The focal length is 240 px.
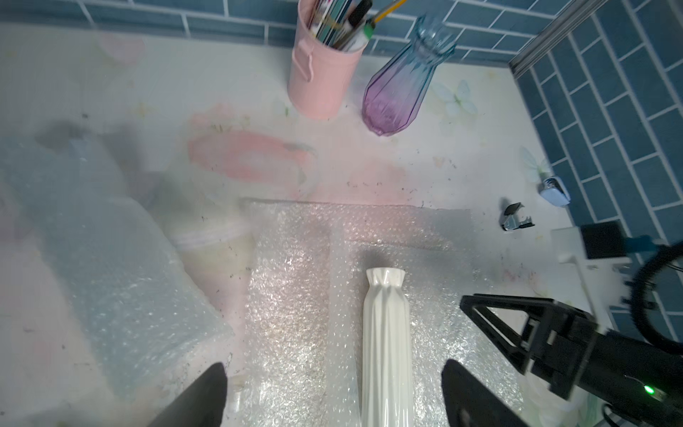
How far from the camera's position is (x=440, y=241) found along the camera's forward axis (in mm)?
400

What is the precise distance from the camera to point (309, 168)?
36.2 cm

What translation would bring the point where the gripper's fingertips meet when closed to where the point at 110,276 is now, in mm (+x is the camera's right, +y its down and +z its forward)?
(-191, -11, 108)

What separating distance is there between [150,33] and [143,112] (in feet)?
0.420

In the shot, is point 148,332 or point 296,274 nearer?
point 148,332

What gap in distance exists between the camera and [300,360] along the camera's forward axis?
0.981ft

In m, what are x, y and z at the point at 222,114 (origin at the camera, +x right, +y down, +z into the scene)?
(-0.162, -0.152, 0.344)

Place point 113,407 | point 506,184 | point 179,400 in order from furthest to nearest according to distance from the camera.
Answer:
point 506,184, point 113,407, point 179,400

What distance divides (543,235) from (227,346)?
597 millimetres

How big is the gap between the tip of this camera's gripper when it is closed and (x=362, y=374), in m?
0.260

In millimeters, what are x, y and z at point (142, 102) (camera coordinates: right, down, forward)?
(-253, -154, 316)

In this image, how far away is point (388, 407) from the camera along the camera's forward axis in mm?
290

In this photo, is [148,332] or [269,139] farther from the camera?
[269,139]

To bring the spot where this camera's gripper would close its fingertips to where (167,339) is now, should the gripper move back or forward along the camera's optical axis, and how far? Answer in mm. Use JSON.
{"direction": "forward", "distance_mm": 103}

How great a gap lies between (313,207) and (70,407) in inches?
12.46

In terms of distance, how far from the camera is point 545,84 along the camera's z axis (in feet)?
1.934

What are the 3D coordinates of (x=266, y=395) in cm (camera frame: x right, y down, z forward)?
(-7.9, 18.5, 28.0)

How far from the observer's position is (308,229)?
13.33 inches

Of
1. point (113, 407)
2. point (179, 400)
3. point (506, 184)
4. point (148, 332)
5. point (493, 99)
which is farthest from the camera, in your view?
point (493, 99)

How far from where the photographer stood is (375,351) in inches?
12.19

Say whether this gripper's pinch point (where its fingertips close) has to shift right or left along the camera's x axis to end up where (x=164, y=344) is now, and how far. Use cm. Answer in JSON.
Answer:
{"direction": "left", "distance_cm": 14.0}

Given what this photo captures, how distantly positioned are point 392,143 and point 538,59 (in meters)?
0.505

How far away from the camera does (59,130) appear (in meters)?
0.281

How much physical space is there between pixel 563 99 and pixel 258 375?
32.45 inches

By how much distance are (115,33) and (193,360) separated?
0.420 m

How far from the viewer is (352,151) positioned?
392mm
